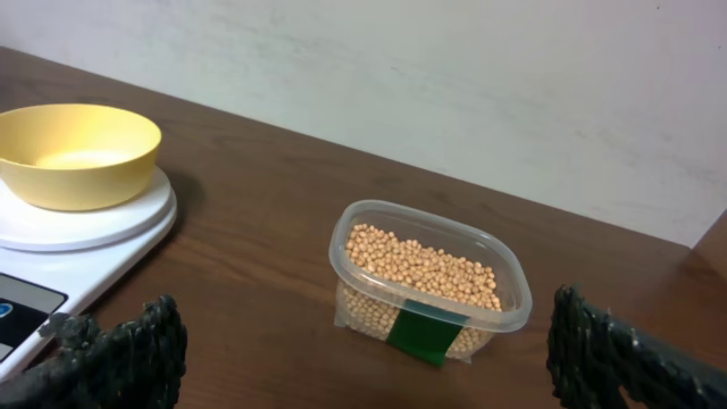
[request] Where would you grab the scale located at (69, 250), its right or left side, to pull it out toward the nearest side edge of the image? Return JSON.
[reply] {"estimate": "left"}
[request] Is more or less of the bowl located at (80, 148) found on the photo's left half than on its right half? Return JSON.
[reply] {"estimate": "more"}
